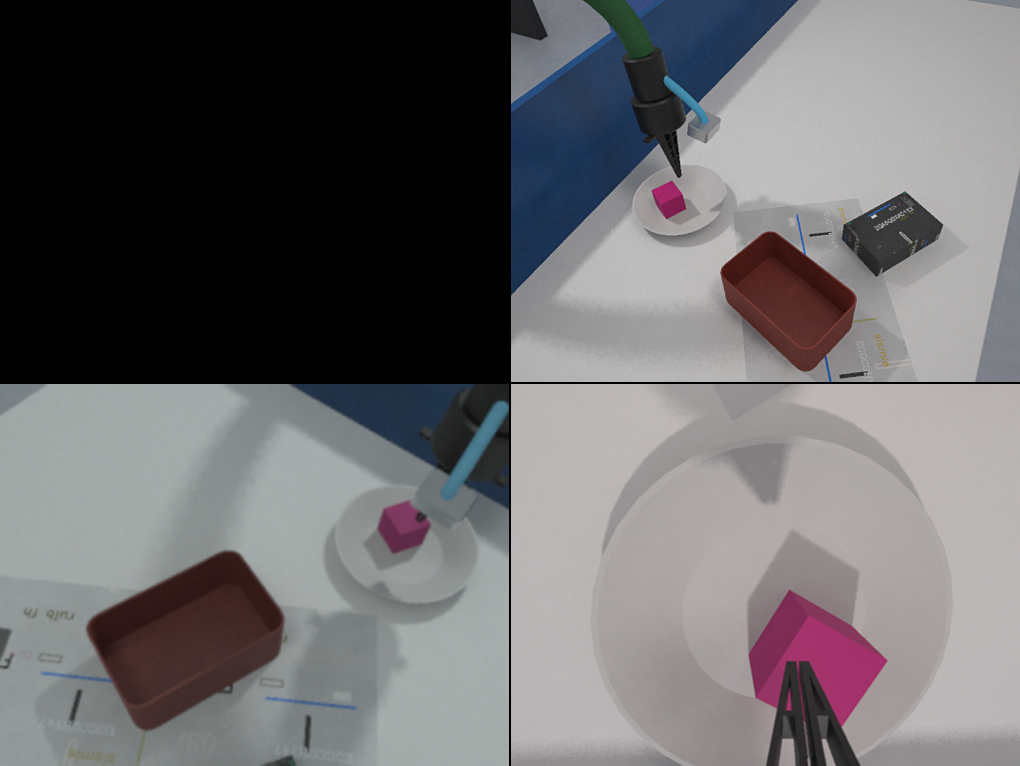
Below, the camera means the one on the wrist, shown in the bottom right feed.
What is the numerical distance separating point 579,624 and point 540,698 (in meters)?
0.049

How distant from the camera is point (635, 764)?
0.205 metres

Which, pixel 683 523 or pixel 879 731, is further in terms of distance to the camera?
pixel 879 731

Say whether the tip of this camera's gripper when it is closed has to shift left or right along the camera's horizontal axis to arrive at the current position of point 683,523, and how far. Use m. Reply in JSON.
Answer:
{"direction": "left", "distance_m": 0.051}

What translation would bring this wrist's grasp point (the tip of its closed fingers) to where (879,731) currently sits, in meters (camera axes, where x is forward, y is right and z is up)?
(0.079, 0.054, -0.058)

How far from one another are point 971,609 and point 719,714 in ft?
0.544

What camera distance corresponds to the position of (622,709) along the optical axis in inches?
6.68

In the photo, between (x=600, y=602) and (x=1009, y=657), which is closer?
(x=600, y=602)

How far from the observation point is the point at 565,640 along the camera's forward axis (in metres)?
0.183

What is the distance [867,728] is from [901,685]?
1.23 inches

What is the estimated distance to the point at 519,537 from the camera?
0.170 m

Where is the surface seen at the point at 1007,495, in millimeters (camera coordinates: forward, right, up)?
(197, 140, 46)

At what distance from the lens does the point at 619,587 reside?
0.161m

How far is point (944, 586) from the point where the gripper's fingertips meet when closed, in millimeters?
108

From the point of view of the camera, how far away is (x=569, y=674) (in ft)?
0.616

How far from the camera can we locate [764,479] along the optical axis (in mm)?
164

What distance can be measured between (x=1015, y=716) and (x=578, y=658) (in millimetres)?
282

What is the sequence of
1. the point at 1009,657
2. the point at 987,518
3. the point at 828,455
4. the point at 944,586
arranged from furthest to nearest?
the point at 1009,657
the point at 987,518
the point at 944,586
the point at 828,455

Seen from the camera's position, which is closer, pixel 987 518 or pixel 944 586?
pixel 944 586

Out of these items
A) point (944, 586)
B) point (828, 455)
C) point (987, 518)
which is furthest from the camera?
point (987, 518)

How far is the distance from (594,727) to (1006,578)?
0.262 m

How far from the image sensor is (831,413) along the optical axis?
175 millimetres

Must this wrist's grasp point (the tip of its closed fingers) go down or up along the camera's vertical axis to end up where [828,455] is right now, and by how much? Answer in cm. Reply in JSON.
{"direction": "up", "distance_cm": 8.6}

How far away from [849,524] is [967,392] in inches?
3.74

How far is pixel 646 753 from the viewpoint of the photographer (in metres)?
0.204

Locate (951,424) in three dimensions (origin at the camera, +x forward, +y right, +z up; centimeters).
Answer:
(18.4, 10.1, 8.1)

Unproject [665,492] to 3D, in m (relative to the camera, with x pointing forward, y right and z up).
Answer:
(0.152, -0.045, 0.037)
